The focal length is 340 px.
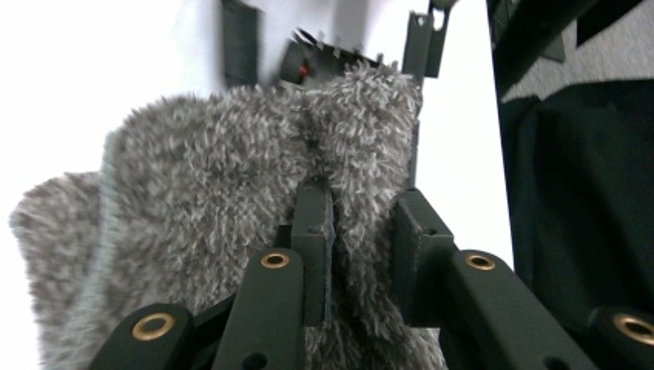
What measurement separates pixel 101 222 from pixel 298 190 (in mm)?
77

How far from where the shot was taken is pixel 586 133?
26.6cm

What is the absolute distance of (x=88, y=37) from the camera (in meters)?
0.165

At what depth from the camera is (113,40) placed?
168mm

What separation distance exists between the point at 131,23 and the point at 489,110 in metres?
0.206

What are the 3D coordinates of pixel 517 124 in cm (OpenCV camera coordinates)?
(17.7, -5.7, 31.0)

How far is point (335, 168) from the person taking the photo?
0.098m

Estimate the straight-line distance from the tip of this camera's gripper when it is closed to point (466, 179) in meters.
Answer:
0.097

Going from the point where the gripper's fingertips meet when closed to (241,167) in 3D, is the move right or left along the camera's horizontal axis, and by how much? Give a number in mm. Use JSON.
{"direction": "left", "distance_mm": 37}

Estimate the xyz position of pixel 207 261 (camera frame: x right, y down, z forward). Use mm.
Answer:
(-36, 23, 99)

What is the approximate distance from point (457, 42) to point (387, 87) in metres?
0.150

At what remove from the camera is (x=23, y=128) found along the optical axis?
145mm

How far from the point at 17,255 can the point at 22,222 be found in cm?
1.2

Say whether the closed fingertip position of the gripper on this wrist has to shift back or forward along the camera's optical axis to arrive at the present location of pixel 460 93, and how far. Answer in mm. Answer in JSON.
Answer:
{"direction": "forward", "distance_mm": 88}

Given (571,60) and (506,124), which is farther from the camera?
(571,60)

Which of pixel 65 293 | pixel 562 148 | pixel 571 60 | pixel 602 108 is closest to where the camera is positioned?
pixel 65 293

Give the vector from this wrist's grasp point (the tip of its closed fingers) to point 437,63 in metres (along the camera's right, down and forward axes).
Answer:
(0.032, -0.054, 0.014)

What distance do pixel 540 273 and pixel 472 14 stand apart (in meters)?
0.189

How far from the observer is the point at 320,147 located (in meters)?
0.104

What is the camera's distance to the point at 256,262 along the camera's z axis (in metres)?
0.068

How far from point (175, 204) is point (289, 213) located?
3.8 cm

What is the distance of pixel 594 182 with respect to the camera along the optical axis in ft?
0.806

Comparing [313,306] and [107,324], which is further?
[107,324]

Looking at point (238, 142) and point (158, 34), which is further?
point (158, 34)

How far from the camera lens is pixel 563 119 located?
0.280 m

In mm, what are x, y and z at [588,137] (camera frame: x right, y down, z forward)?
(207, -38, 263)

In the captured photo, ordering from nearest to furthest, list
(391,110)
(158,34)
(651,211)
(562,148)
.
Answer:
(391,110) → (158,34) → (651,211) → (562,148)
